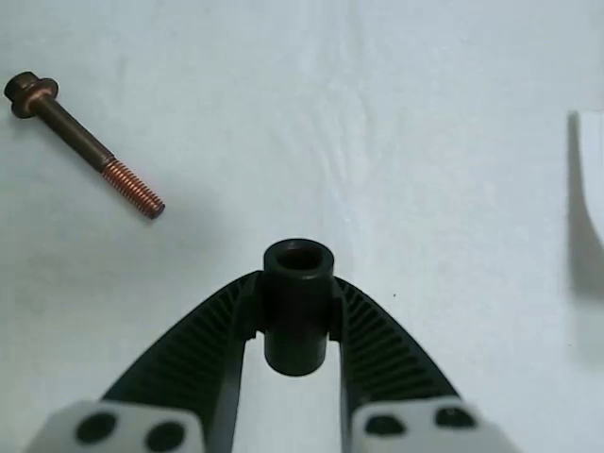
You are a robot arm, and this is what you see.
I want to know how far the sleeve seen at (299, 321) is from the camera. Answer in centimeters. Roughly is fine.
The camera is separated from the sleeve seen at (299, 321) by 12 centimeters.
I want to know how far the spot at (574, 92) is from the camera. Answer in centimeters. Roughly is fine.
The camera is separated from the spot at (574, 92) by 20 centimeters.
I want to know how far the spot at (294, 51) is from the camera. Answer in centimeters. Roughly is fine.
The camera is separated from the spot at (294, 51) by 19 centimeters.
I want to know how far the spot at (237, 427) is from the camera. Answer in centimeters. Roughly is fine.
The camera is separated from the spot at (237, 427) by 18 centimeters.
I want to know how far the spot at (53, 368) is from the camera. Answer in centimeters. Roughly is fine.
The camera is separated from the spot at (53, 368) by 18 centimeters.
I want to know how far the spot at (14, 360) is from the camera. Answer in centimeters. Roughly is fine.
The camera is separated from the spot at (14, 360) by 18 centimeters.
